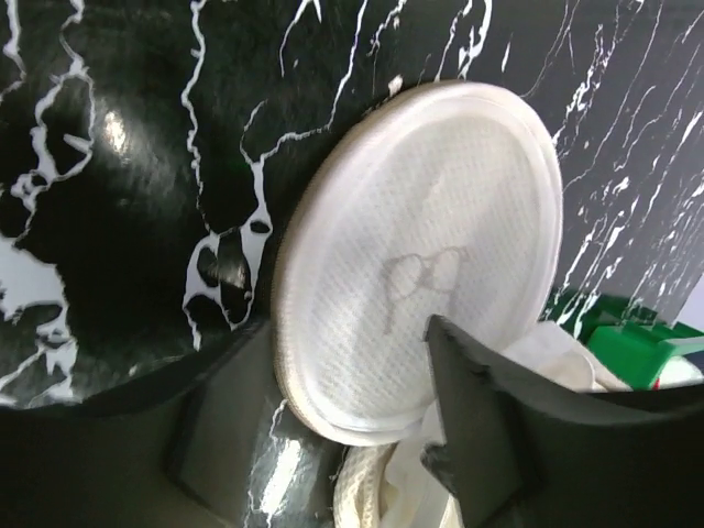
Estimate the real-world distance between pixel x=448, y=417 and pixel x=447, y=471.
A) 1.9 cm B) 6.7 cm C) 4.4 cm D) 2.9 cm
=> C) 4.4 cm
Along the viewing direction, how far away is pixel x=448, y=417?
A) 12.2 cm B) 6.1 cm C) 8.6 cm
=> A) 12.2 cm
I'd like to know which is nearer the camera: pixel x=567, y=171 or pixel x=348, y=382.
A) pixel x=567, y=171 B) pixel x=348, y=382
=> B) pixel x=348, y=382
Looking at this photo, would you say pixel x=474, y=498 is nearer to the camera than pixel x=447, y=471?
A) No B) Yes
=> B) Yes
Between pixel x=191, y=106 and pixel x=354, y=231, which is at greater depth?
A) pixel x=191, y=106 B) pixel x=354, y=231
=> B) pixel x=354, y=231
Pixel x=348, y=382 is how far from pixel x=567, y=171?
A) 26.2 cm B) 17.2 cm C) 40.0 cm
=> B) 17.2 cm
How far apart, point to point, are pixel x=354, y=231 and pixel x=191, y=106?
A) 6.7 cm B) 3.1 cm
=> A) 6.7 cm
